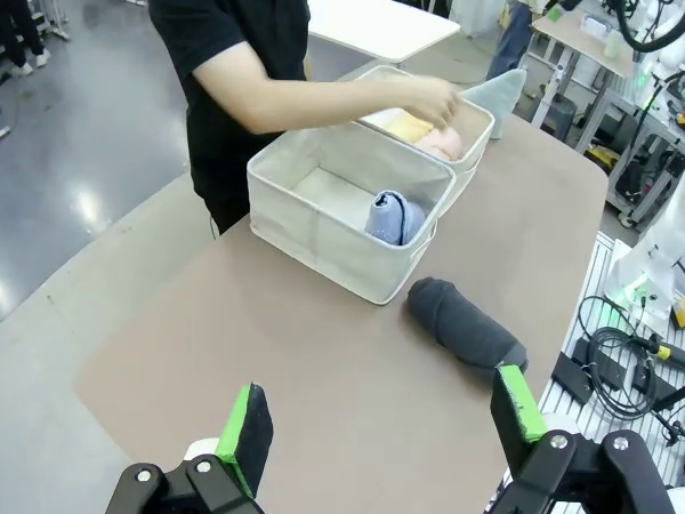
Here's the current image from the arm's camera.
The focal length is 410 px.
- What is the depth value of the dark grey towel @ 462,323?
- 57.1 cm
- Say the depth of the surface at 160,93.
- 246.0 cm
- What's the range from the camera to the surface at 460,106?
- 79.8 cm
- Between the surface at 586,82 and the surface at 436,481, which is at greater depth?
- The surface at 586,82
- Camera distance of the surface at 13,110?
- 226.5 cm
- Which is nearer to us in this shot, the surface at 573,233 or the surface at 481,329?
- The surface at 481,329
- Determine the distance from the dark grey towel @ 462,323 to the surface at 460,106.
- 47.2 cm
